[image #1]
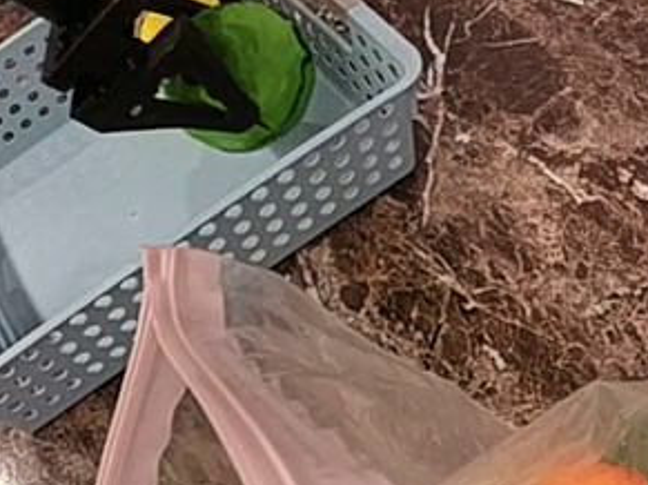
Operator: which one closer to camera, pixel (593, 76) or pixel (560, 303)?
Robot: pixel (560, 303)
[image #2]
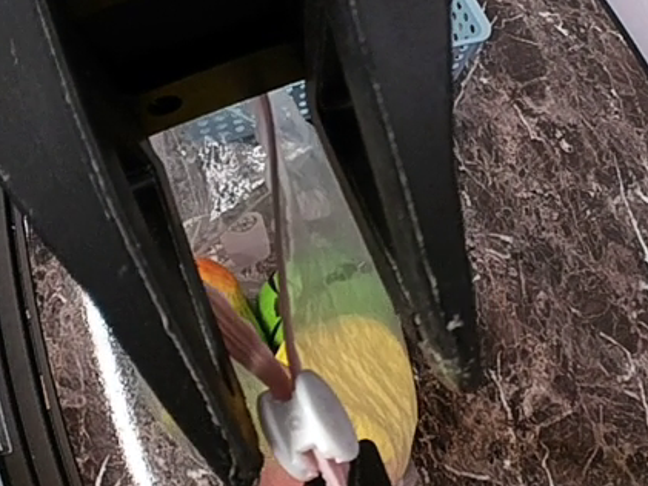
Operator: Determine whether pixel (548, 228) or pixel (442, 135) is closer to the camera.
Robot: pixel (442, 135)
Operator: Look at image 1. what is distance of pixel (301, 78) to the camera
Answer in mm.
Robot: 386
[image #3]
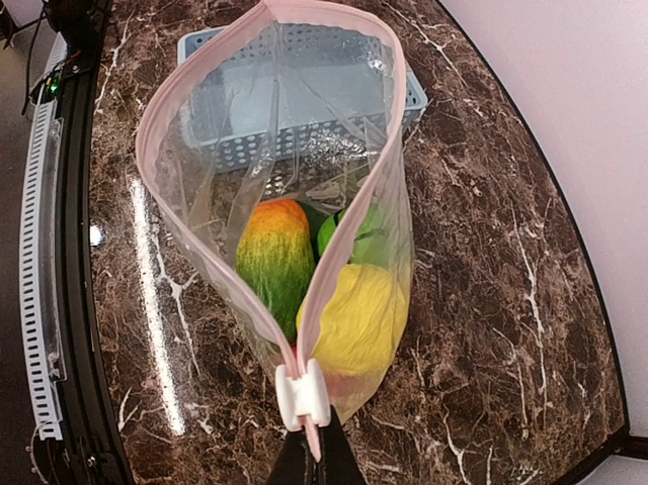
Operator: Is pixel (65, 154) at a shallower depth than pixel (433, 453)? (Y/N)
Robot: N
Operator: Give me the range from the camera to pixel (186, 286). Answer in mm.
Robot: 382
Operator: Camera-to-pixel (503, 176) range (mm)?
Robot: 469
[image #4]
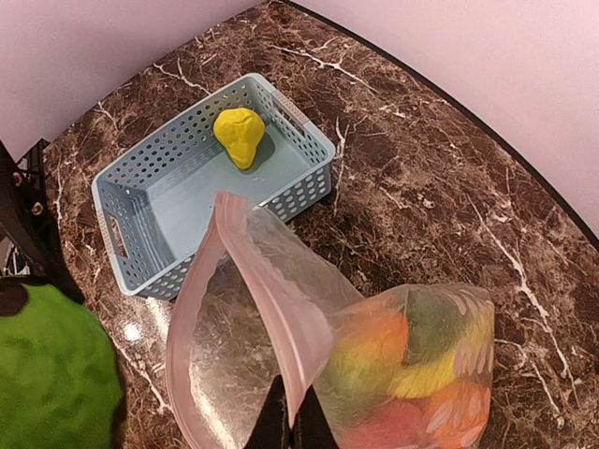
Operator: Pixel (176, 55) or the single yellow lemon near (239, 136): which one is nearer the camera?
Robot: single yellow lemon near (239, 136)
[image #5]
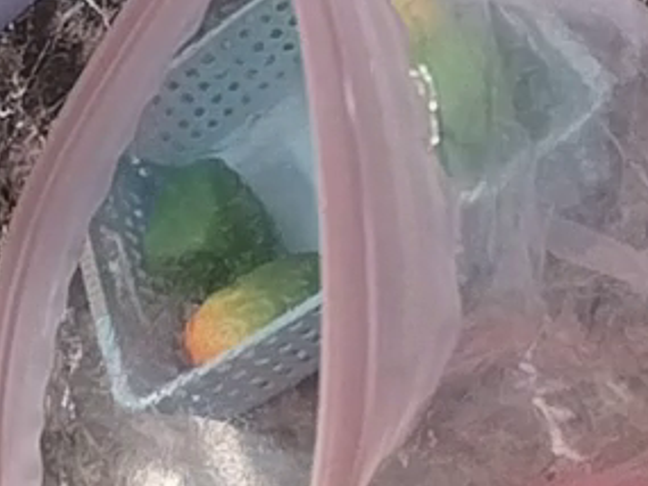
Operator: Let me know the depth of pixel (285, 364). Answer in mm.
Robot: 406
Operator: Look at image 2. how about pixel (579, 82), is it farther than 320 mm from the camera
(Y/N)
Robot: Y
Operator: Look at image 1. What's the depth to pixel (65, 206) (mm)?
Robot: 465
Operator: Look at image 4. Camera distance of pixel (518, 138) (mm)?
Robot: 400
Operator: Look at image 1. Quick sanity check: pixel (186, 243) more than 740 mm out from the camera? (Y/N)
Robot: N
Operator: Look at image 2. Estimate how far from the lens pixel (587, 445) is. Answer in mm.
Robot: 414
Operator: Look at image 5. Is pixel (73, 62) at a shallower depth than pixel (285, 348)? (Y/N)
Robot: N
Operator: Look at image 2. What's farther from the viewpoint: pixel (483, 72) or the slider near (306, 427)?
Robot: pixel (483, 72)
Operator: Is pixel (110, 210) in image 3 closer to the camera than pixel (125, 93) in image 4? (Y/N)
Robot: Y
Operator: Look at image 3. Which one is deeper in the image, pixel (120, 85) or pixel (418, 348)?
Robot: pixel (120, 85)
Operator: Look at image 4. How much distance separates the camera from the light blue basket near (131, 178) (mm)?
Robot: 447
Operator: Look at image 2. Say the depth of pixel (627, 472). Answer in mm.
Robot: 407
